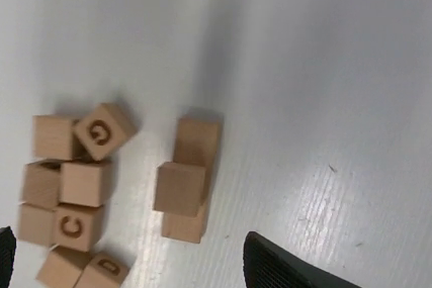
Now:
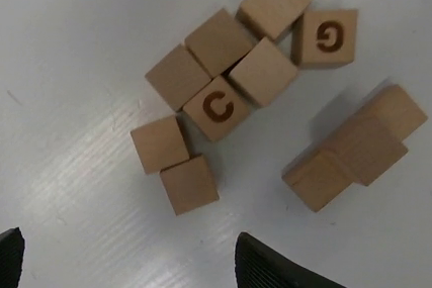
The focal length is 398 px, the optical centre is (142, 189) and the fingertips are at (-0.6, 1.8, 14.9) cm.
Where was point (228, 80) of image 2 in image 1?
[63, 205]
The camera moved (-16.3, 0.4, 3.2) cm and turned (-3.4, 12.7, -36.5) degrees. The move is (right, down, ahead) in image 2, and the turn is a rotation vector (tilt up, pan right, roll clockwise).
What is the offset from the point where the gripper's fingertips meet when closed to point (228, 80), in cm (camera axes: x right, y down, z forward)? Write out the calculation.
Match in image 1: (63, 205)
Lens distortion: small
With the camera's turn undone = (63, 205) rotated by (3.4, -12.7, 36.5) degrees = (-15, 101)
Shift in x = -15 - 228 = -243 px
Pixels from centre = -15 - 142 = -157 px
Depth = (focal length * move right - pixels from centre * move ahead) / shift = (398 * (-16.3) - (-157) * 3.2) / (-243) = (-6487.4 - (-502.4)) / (-243) = -5985 / (-243) = 24.6 cm
Right of the camera = (x - centre x) * depth / focal length = (228 - 142) * 24.6 / 398 = 5.3 cm
Down from the camera = (y - centre y) * depth / focal length = (80 - 189) * 24.6 / 398 = -6.7 cm
Offset = (right, down, depth) - fingertips = (5.3, -6.7, 24.6) - (-0.6, 1.8, 14.9) = (5.9, -8.5, 9.7) cm
If I closed now, would that point be between the fingertips? no
